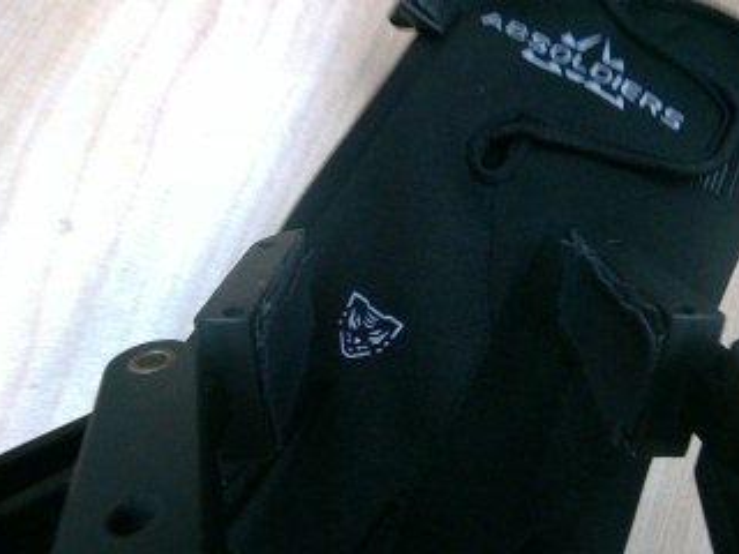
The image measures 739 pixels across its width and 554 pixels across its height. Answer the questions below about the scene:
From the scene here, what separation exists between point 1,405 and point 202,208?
2.65 inches

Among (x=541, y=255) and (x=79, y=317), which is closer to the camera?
(x=541, y=255)

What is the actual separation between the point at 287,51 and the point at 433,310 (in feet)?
0.31

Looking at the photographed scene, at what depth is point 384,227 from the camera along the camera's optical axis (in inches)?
3.80

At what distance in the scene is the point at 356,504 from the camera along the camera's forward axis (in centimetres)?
9.3

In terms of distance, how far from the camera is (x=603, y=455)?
0.09m

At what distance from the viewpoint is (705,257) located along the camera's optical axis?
0.323 feet

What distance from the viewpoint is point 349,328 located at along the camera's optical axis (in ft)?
0.31

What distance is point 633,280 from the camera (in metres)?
0.08

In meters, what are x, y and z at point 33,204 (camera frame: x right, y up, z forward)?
(-0.088, 0.019, 0.137)

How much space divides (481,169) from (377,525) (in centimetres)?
7.0

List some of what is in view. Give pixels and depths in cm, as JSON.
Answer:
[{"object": "glove", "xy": [493, 231], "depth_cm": 9.5}]

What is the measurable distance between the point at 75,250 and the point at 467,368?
0.11 meters

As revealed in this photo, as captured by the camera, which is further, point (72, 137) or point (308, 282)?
point (72, 137)

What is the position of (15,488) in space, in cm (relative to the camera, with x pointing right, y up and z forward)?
(-4.4, -2.6, 6.5)

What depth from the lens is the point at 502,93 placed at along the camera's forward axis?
100 millimetres

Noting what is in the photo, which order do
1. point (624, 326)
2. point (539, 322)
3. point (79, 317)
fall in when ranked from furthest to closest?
point (79, 317) → point (539, 322) → point (624, 326)

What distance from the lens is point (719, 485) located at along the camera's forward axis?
0.06m
